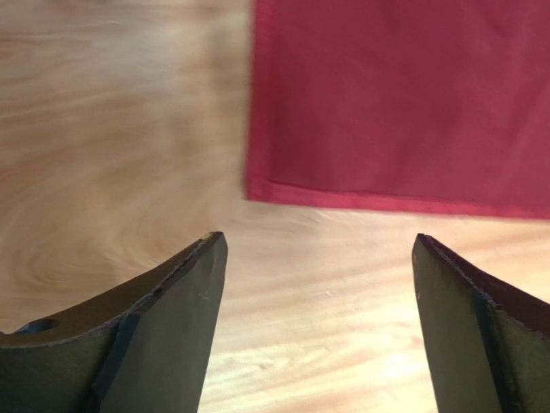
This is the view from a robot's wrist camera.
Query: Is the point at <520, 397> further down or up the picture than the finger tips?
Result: down
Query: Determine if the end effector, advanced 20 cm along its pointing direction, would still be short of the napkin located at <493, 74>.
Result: no
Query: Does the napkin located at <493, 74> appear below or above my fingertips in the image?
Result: above
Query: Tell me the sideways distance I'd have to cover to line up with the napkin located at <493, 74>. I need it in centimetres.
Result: 7.9 cm to the right
